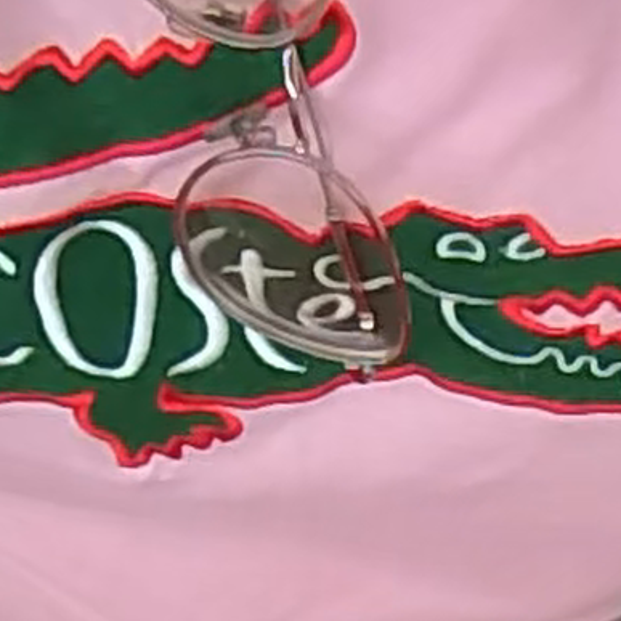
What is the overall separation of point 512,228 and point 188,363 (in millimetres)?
75

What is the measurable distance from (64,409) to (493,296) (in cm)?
9.6

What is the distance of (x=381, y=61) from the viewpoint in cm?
22.0

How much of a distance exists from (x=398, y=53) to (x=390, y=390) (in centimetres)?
7.8

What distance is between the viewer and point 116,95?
0.754 feet

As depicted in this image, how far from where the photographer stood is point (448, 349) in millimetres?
255

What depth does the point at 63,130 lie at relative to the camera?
0.231m

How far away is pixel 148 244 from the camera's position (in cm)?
25.0

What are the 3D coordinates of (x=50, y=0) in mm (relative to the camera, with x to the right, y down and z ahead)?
(-44, -53, 222)

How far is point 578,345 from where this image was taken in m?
0.248

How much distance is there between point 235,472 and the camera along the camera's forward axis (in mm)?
287

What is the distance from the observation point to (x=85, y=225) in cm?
24.5

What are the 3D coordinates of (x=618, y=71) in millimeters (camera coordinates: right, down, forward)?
(52, -40, 213)

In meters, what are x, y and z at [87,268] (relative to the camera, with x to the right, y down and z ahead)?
(-0.043, -0.008, 0.252)

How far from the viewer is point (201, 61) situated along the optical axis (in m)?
0.227
